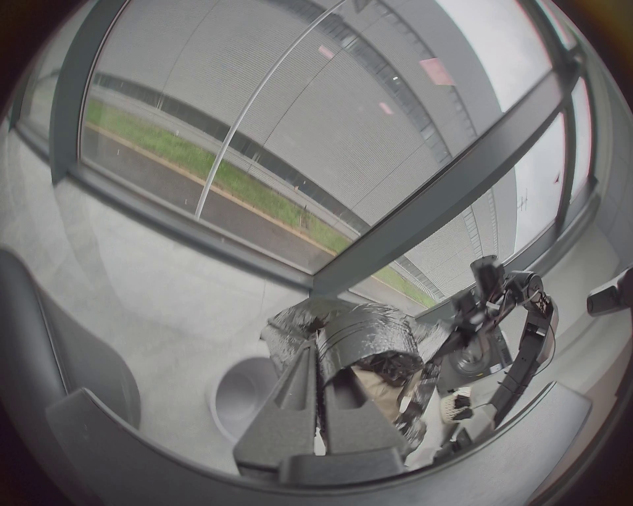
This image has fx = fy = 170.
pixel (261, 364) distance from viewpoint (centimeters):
37.2
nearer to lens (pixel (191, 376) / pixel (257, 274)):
pixel (191, 376)
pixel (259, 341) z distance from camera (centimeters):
59.9
